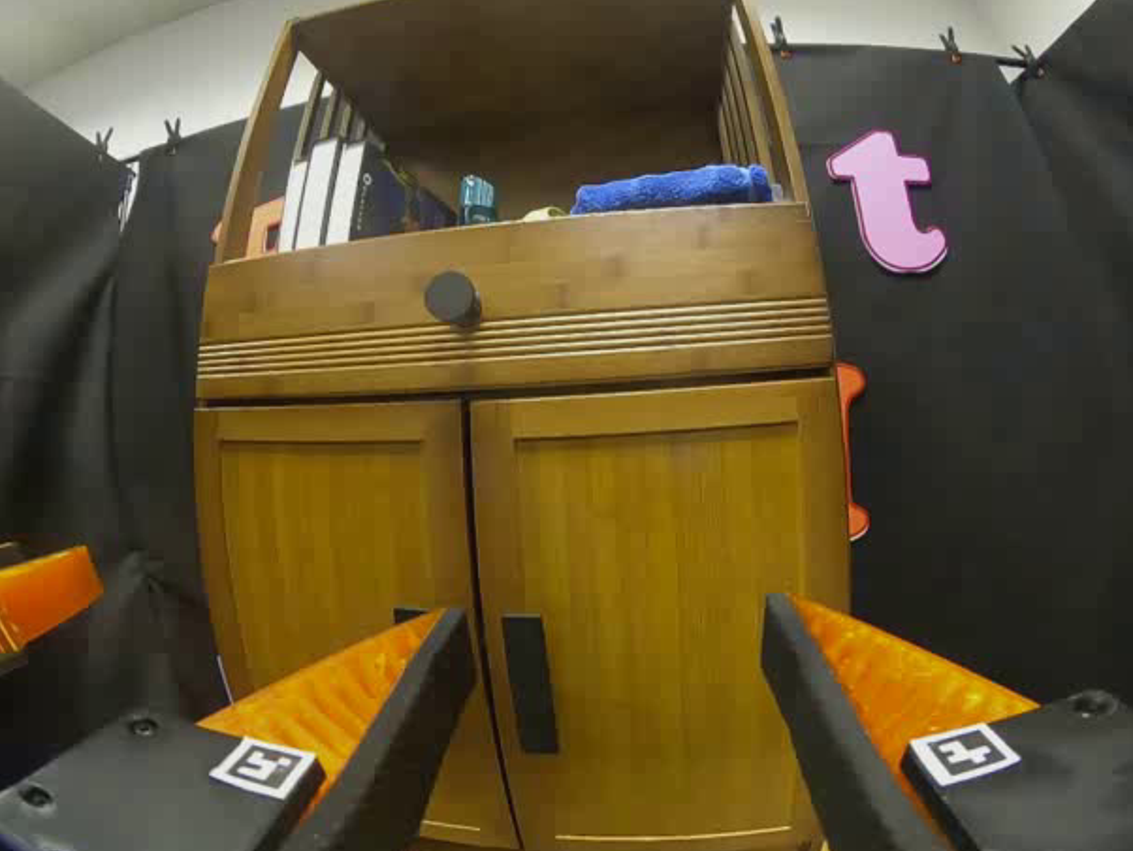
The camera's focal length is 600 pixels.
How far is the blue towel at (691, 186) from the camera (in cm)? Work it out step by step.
Real size ≈ 17.1 cm
Edges: (577, 194), (767, 181)
Apparent size = sqrt((767 - 577)^2 + (194 - 181)^2) = 190 px
Depth = focal length * real size / apparent size = 600 * 17.1 / 190 = 54.0 cm
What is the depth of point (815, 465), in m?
0.410
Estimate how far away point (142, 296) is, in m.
0.989
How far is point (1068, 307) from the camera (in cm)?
84.0
